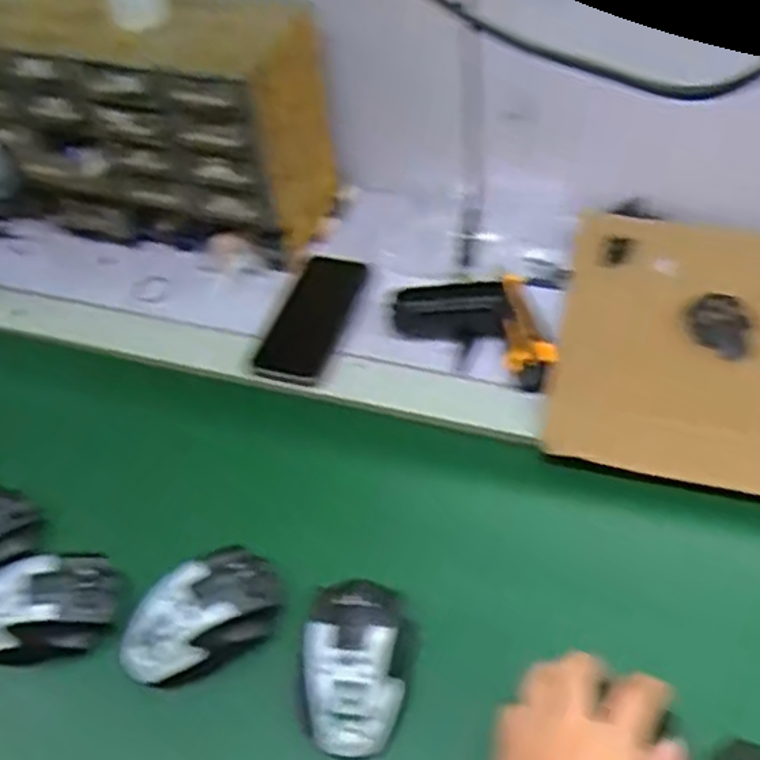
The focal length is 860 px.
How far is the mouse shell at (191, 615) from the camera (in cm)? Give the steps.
Opposite edges: (120, 664), (278, 572)
Physical size ≈ 13.1 cm
Size in the image = √((278 − 120)² + (664 − 572)²) = 183 px
Depth = focal length × physical size ÷ size in the image = 860 × 13.1 ÷ 183 = 61.6 cm
